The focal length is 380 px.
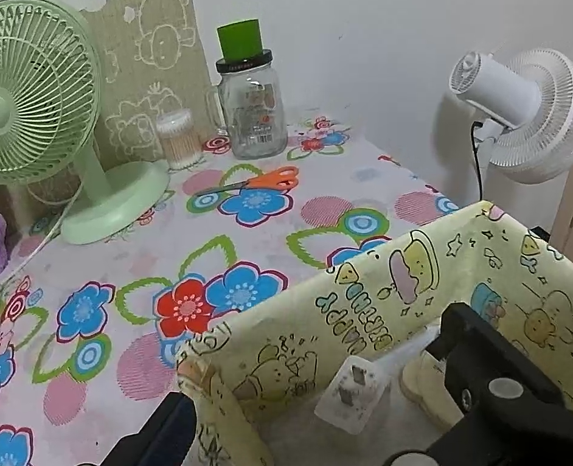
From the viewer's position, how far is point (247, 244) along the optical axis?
0.361 metres

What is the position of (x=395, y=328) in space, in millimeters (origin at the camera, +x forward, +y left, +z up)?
(207, -64, -55)

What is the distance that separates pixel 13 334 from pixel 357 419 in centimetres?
39.0

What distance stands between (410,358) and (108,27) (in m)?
0.565

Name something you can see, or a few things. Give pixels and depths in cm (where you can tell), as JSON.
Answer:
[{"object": "disc", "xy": [417, 386], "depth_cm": 19.7}, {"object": "swab tub", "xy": [177, 139], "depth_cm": 50.6}, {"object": "white plug-like block", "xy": [350, 398], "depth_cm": 16.6}, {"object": "white floor fan", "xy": [530, 112], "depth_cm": 54.5}, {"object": "green desk fan", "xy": [19, 106]}, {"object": "flowered tablecloth", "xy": [98, 355], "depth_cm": 28.6}]

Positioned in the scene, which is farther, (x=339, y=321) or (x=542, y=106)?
(x=542, y=106)

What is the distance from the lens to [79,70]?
296 mm

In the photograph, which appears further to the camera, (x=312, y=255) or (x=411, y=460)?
(x=312, y=255)

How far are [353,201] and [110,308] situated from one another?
0.875 ft

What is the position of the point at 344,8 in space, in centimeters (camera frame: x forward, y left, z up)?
(55.1, -8.4, 38.9)

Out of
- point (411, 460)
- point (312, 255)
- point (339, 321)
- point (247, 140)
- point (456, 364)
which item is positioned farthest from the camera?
point (247, 140)

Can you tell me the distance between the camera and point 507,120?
57.5 cm

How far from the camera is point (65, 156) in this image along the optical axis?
1.165 ft

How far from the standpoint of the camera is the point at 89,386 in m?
0.262

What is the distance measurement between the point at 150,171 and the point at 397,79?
47.8 centimetres

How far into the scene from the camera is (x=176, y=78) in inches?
20.85

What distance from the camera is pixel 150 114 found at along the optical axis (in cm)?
54.4

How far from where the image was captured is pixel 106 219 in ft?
1.417
